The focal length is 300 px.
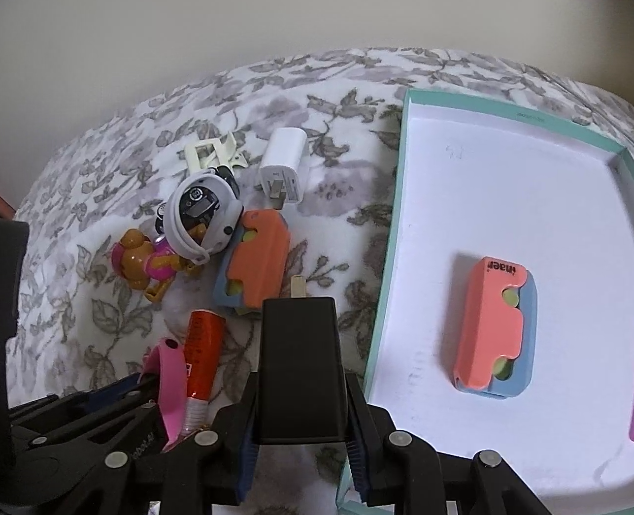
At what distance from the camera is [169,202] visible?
17.8 centimetres

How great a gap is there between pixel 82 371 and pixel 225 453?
0.724 feet

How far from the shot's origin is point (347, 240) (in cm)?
19.6

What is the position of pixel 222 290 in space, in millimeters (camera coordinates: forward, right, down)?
(174, -56, 19)

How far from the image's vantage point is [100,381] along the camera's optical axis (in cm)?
17.9

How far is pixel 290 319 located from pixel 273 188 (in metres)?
0.13

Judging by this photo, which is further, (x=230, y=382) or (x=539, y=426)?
(x=230, y=382)

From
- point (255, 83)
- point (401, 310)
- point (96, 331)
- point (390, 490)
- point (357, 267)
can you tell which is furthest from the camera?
point (255, 83)

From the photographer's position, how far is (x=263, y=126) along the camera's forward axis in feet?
0.93

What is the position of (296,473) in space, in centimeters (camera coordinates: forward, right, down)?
(12.8, -0.9, 11.1)

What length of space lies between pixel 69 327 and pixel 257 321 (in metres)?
0.21

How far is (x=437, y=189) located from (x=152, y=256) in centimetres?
20.7

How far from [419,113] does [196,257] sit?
0.713 feet

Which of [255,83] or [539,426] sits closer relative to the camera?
[539,426]

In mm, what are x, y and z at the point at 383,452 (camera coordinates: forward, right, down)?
(67, 19, 50)

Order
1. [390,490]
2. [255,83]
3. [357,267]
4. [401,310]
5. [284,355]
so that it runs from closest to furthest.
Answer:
[390,490]
[284,355]
[401,310]
[357,267]
[255,83]

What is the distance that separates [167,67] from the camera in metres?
0.42

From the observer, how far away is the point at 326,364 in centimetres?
9.1

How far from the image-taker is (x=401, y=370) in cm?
14.5

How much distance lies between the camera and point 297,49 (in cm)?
37.8

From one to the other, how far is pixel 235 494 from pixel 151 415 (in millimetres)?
65

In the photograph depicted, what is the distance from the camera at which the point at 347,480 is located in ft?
0.36

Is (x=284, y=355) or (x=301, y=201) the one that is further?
(x=301, y=201)
